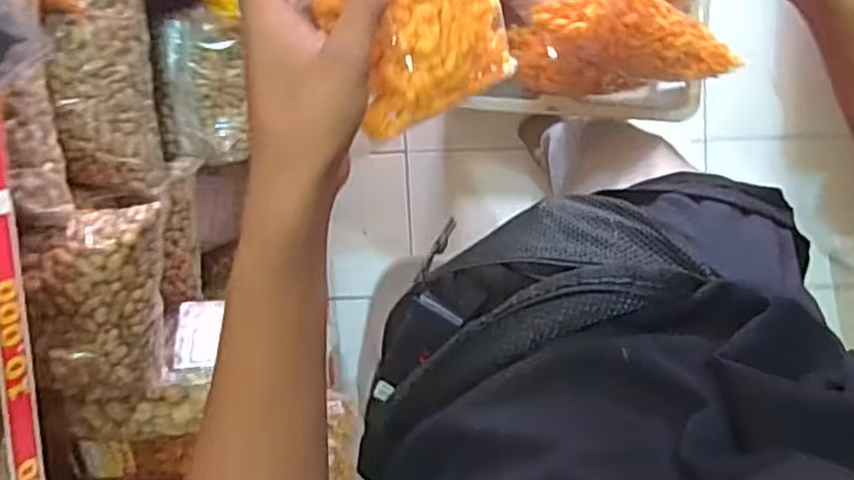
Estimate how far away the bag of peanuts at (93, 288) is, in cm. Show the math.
Edges: (93, 209), (93, 399)
Real size ~ 18.9 cm
Size in pixels = 399 - 209 = 190 px
Focal length ~ 690 px
Depth = focal length * real size / size in pixels = 690 * 18.9 / 190 = 68.6 cm
